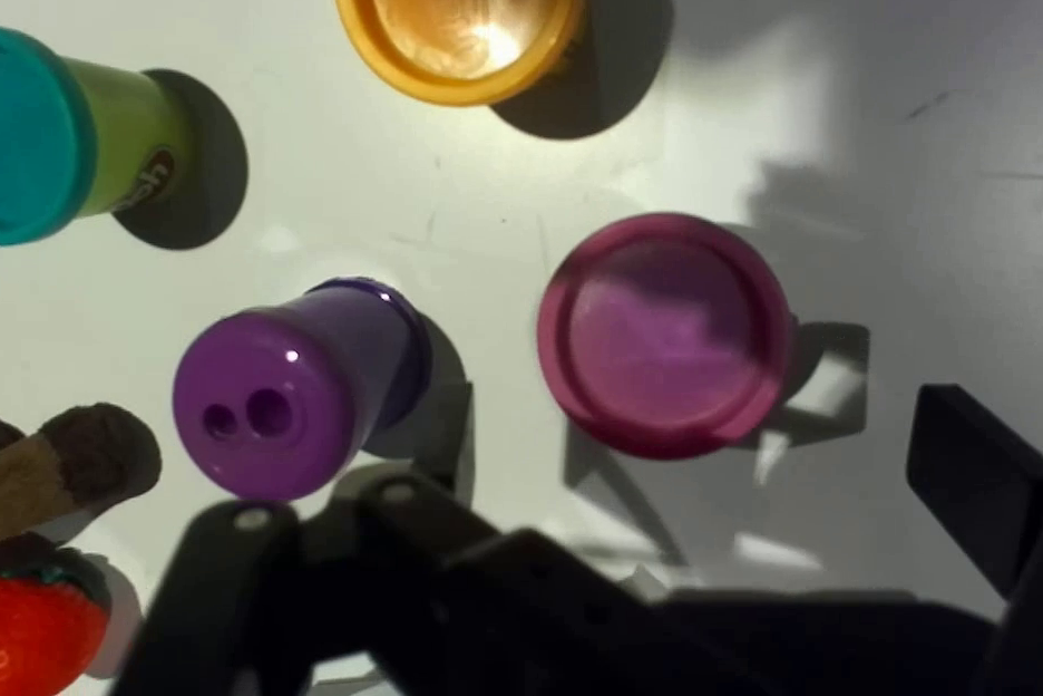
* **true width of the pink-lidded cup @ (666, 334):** 51 millimeters
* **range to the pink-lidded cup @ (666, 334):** 167 millimeters
